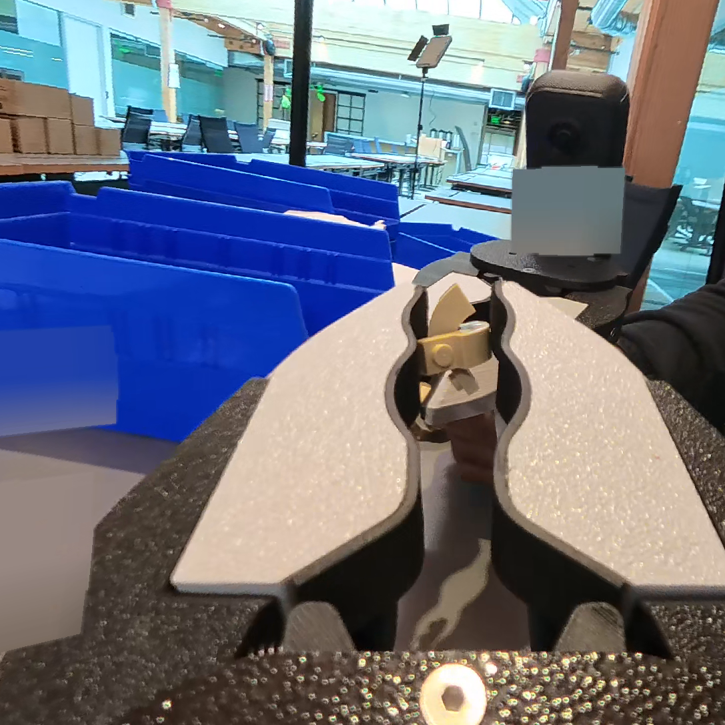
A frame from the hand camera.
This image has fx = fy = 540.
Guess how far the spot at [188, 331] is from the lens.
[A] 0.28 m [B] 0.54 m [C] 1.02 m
A
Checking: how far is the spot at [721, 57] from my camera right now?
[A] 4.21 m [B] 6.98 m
A
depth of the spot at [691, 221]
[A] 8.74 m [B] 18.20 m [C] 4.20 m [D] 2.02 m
C
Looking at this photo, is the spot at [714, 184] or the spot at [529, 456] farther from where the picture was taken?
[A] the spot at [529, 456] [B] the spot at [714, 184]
B
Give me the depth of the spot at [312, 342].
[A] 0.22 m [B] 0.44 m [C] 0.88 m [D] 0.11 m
D
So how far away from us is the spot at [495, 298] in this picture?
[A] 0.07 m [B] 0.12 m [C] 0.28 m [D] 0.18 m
B
